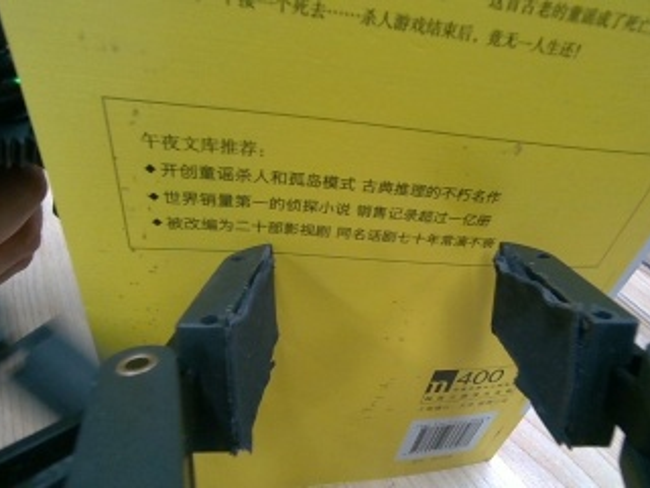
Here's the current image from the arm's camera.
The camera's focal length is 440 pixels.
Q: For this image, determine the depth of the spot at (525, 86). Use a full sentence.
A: Relative to the camera, the spot at (525, 86) sits at a depth of 89 millimeters.
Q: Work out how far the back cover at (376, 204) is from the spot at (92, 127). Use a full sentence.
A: Taking depth into account, the back cover at (376, 204) and the spot at (92, 127) are 60 millimeters apart.
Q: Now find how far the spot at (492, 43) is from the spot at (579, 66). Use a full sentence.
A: The real-world distance between the spot at (579, 66) and the spot at (492, 43) is approximately 21 millimeters.
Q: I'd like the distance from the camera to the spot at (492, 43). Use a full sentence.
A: The camera depth at the spot at (492, 43) is 84 millimeters.
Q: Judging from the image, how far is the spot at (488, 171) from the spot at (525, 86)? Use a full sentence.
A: The straight-line distance between the spot at (488, 171) and the spot at (525, 86) is 20 millimeters.
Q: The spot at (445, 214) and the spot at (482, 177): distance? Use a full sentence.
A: A straight line from the spot at (445, 214) to the spot at (482, 177) would be 12 millimeters long.
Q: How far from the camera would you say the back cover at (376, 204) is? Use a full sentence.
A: From the look of it, the back cover at (376, 204) is 103 millimeters from the camera.
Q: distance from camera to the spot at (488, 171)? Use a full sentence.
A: Seen from the camera, the spot at (488, 171) lies at a depth of 101 millimeters.
